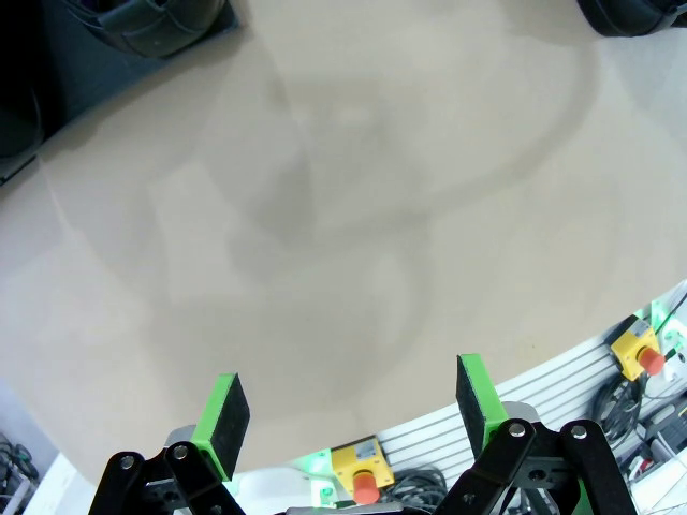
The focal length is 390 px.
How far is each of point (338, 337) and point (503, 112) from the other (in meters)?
0.244

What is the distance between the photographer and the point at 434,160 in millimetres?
301

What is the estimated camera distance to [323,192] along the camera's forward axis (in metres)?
0.303

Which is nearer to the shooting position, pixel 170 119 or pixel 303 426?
pixel 170 119

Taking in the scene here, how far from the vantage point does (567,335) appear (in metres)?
0.370

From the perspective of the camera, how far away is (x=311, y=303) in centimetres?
33.3

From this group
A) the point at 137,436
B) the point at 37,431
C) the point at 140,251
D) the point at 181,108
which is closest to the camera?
the point at 181,108

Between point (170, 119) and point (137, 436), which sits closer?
point (170, 119)

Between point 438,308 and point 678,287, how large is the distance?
1.722ft

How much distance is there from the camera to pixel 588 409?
23.44 inches

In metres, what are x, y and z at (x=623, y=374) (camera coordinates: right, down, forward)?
(0.500, 0.200, 0.560)

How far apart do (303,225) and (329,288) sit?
2.29 inches

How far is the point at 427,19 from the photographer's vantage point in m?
0.263

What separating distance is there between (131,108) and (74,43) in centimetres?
8.6

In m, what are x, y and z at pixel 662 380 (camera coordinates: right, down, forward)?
(0.644, 0.237, 0.580)

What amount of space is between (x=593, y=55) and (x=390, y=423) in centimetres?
42.1

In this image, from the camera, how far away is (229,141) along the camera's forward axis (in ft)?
0.931

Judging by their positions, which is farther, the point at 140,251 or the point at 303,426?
the point at 303,426

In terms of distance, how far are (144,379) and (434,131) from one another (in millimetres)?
358

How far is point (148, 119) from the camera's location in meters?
0.271

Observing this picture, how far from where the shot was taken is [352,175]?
11.83 inches

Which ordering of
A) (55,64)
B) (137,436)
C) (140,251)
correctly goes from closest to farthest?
(55,64) < (140,251) < (137,436)

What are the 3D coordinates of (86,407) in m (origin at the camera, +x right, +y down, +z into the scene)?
(-0.299, 0.165, 0.358)
